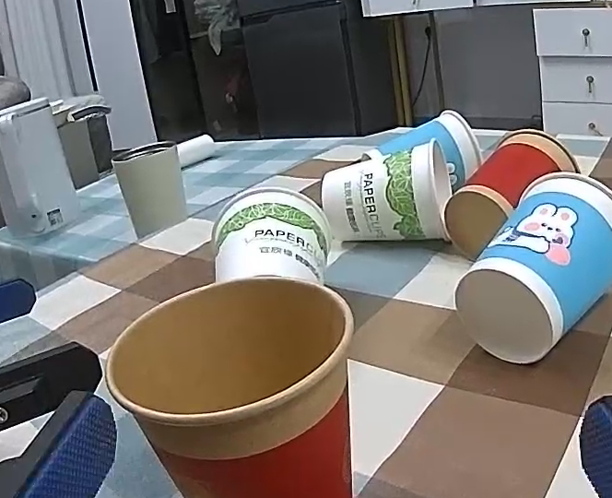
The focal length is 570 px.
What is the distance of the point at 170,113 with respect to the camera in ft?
11.475

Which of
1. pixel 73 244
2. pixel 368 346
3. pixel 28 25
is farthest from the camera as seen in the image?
pixel 28 25

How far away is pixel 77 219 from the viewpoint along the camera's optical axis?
1.033 meters

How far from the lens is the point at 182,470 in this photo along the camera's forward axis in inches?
5.83

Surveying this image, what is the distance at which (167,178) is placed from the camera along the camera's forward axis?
71.1 centimetres

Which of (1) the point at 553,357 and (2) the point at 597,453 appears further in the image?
(1) the point at 553,357

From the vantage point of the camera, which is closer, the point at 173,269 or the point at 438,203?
the point at 438,203

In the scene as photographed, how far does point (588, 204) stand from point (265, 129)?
254.5 cm

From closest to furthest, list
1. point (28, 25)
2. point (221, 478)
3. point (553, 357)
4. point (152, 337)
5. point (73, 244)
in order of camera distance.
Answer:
point (221, 478), point (152, 337), point (553, 357), point (73, 244), point (28, 25)

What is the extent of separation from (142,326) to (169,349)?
1.3 centimetres

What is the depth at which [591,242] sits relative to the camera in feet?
0.828

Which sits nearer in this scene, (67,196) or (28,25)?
(67,196)

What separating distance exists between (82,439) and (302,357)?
0.099 m

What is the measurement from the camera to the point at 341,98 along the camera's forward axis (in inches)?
93.52

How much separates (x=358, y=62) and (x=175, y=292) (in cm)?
213.5

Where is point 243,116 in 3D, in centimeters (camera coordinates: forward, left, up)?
(305.6, 34.8, 72.7)

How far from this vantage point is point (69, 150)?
1340 millimetres

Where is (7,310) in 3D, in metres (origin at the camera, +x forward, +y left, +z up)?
(0.245, 0.144, -0.030)

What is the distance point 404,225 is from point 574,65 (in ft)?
5.592

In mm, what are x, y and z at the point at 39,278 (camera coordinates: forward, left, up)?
(920, 472, -52)

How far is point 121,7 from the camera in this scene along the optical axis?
3327 millimetres

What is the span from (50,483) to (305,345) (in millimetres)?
111

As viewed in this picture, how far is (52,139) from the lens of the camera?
100.4 centimetres
